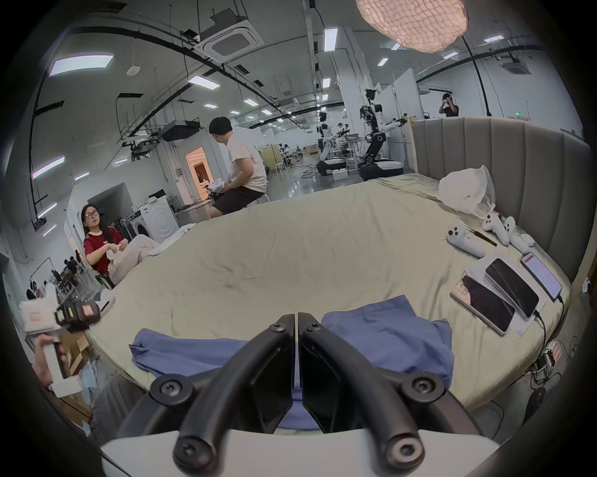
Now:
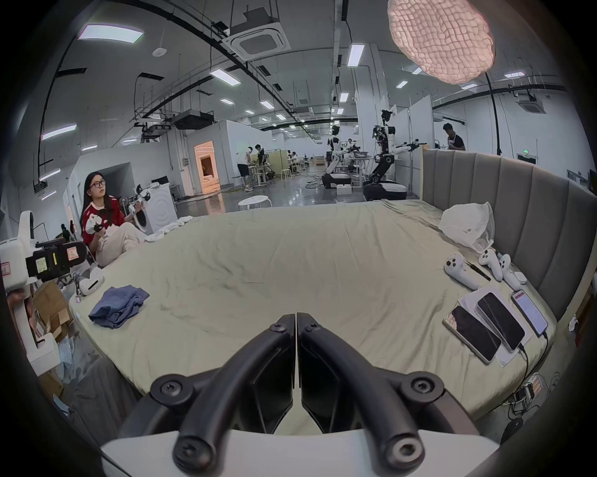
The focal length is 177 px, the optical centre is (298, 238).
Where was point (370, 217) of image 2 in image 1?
[366, 197]
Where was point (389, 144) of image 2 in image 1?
[378, 123]
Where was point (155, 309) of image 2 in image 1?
[164, 318]
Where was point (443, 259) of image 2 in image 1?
[444, 229]
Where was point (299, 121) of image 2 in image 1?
[286, 114]
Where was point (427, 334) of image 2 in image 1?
[435, 309]
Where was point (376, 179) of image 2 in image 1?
[370, 159]
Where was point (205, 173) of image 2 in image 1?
[201, 180]
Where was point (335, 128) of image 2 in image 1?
[322, 114]
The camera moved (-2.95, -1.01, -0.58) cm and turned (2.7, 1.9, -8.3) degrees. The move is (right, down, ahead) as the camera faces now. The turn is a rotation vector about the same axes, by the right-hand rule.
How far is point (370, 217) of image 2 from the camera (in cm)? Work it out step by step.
In image 1: (366, 197)
Lens distortion: small
With the camera's turn undone = (366, 197) rotated by (-2.7, -1.9, 8.3) degrees = (363, 216)
Parallax in x = 363 - 370 = -7 px, too small to triangulate
Depth ≈ 81.6 cm
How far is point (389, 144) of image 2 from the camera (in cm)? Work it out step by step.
In image 1: (378, 123)
Lens distortion: too large to triangulate
Depth ≈ 214.1 cm
